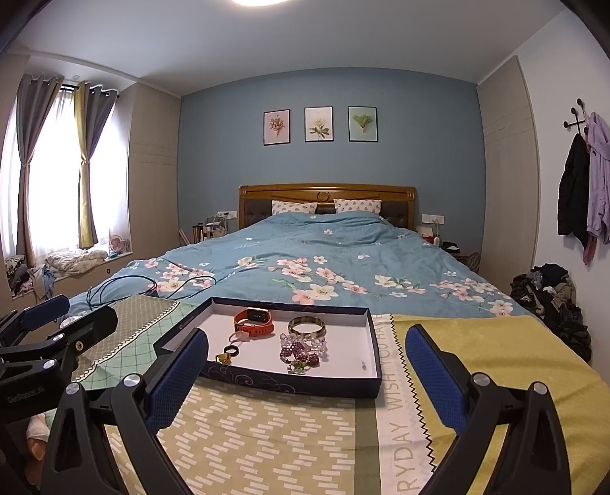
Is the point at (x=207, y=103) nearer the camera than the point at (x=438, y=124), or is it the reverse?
the point at (x=438, y=124)
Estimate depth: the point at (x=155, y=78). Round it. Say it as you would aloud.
one hundred eighty-five centimetres
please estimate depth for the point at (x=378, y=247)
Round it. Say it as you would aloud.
one hundred thirty-nine centimetres
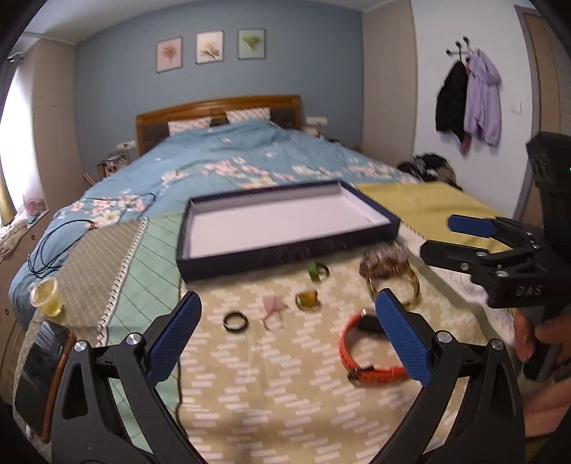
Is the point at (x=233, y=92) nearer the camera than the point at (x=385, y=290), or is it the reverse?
the point at (x=385, y=290)
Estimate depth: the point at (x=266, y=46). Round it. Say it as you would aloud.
one hundred seventy-six centimetres
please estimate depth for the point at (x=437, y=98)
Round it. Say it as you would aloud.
one hundred twenty-four centimetres
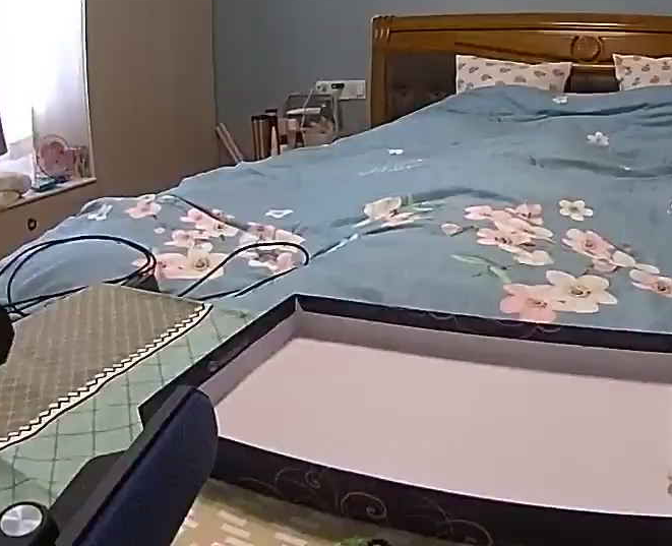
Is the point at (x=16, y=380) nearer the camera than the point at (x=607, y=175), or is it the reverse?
the point at (x=16, y=380)
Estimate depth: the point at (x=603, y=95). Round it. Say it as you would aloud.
one hundred ninety centimetres
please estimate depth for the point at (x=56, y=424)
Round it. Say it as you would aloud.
thirty-eight centimetres
